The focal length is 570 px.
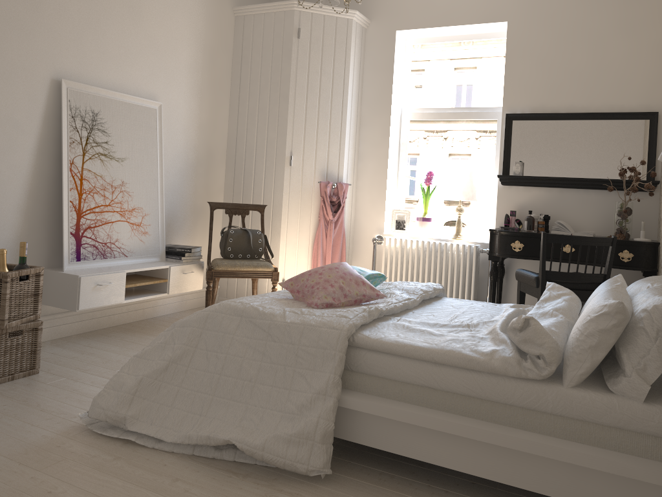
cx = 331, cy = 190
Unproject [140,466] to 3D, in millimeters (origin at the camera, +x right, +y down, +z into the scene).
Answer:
(-672, 971, 2013)

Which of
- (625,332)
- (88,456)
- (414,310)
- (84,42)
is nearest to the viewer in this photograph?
(625,332)

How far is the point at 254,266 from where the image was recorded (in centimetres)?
412

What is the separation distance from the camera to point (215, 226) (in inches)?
193

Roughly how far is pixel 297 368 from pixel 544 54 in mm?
3395

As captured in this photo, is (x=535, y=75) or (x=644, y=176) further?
(x=535, y=75)

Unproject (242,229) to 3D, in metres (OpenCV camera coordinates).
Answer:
(-0.66, 0.29, 4.25)

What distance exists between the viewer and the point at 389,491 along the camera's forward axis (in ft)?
6.38

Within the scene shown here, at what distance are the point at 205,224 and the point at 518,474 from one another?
3463 mm

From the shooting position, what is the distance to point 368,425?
205cm

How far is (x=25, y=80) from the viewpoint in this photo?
3.30 meters

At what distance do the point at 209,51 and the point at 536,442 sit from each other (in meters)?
3.91

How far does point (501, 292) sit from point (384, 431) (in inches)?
106

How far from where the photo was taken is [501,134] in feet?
15.0

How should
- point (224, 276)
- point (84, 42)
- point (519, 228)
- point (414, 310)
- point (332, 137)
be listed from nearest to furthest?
1. point (414, 310)
2. point (84, 42)
3. point (224, 276)
4. point (519, 228)
5. point (332, 137)

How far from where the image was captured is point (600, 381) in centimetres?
190

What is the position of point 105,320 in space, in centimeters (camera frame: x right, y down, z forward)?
(-154, 88, 389)

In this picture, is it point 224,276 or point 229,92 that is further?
point 229,92

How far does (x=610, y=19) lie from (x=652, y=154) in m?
1.05

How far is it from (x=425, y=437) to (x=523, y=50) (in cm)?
344

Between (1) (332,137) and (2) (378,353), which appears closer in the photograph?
(2) (378,353)

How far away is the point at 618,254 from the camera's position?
3777mm

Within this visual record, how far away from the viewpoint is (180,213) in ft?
14.8
